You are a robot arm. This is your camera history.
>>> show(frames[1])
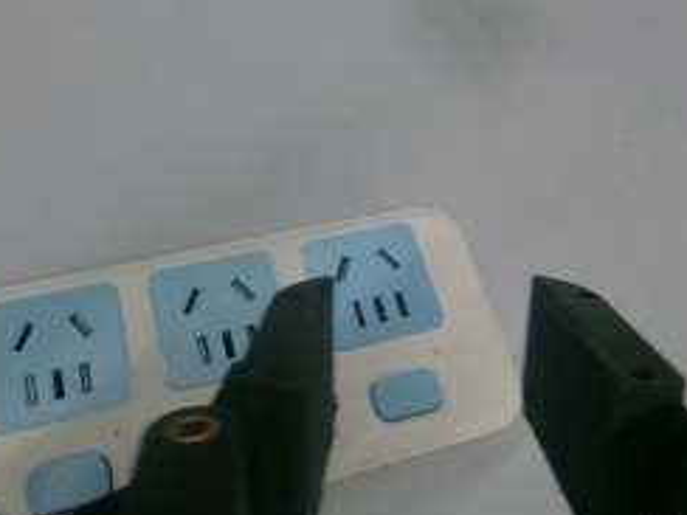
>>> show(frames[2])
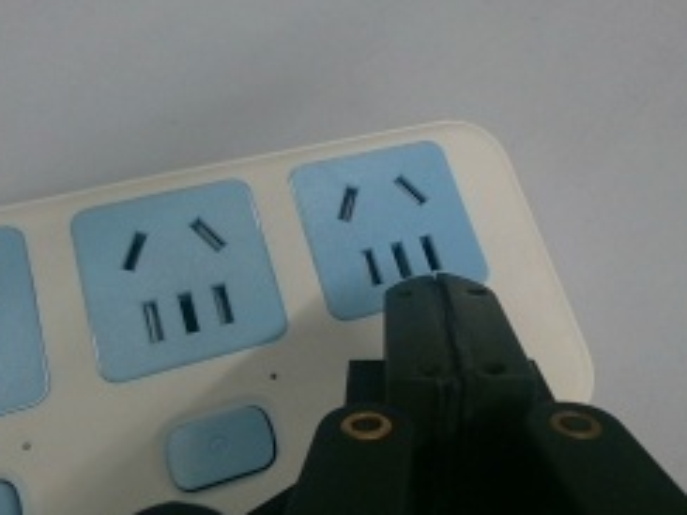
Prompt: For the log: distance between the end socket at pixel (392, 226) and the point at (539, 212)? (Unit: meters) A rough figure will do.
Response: Best guess: 0.06 meters.

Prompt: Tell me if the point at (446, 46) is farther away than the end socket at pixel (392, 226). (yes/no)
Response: yes

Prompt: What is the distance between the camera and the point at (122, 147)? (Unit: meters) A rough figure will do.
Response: I'd estimate 0.16 meters.

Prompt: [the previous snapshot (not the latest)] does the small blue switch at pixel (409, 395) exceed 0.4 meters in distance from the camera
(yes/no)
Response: no

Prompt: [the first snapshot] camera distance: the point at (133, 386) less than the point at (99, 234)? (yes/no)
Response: yes

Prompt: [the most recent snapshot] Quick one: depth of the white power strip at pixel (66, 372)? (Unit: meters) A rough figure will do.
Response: Its depth is about 0.11 meters.

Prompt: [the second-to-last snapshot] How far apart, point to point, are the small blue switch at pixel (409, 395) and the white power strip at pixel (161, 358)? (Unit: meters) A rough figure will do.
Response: Straight line: 0.06 meters.

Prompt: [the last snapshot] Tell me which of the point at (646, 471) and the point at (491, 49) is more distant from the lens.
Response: Farther: the point at (491, 49)

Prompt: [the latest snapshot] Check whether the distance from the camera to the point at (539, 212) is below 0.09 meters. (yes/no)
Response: no

